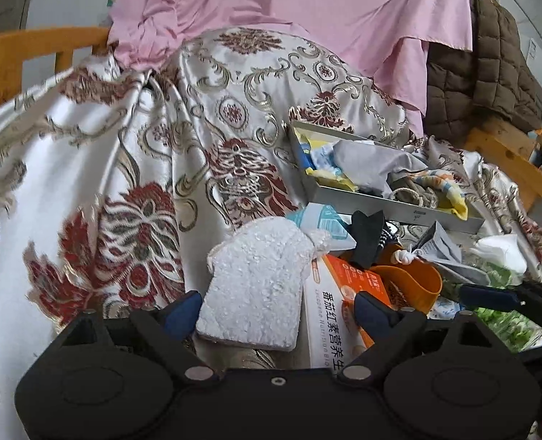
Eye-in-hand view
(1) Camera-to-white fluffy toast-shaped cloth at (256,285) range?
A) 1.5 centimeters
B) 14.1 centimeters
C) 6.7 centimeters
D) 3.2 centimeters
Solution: B
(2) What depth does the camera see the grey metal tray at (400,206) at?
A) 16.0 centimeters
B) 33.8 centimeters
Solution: B
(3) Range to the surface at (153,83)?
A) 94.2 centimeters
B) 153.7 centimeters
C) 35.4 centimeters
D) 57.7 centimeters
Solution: C
